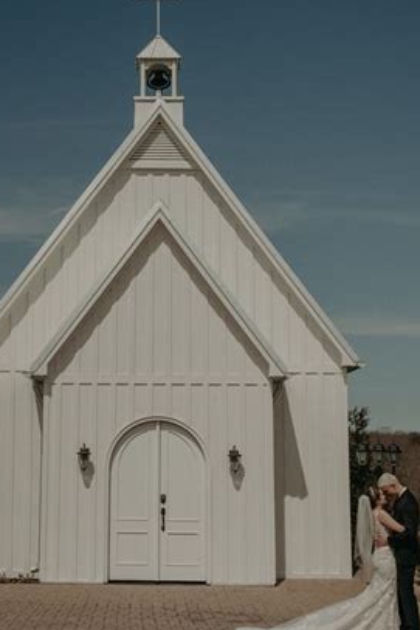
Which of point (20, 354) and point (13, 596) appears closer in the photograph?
point (13, 596)

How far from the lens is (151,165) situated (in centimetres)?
2212

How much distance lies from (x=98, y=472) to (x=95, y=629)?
532 centimetres

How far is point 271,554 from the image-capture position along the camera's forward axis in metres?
19.3

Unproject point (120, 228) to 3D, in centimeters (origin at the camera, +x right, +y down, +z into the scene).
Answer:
(-193, -184, 2181)

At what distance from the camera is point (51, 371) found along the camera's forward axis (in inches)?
760

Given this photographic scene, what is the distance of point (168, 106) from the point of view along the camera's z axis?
74.9 ft

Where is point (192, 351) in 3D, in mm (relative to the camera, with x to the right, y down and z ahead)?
(-330, 693, 19661)

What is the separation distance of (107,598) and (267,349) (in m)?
5.38

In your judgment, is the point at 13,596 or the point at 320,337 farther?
the point at 320,337

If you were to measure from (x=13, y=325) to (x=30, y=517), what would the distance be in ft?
12.7

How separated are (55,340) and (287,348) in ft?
16.7

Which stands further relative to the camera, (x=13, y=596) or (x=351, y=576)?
(x=351, y=576)

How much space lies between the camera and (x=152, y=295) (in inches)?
776

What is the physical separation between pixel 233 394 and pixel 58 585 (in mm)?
4725

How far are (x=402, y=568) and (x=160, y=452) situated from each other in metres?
6.27

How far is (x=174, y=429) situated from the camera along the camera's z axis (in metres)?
19.6

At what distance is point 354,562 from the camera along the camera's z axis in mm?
22323

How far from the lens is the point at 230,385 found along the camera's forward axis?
64.3 feet

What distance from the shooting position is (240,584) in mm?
19204

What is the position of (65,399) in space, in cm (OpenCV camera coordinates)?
(-273, 159, 1936)
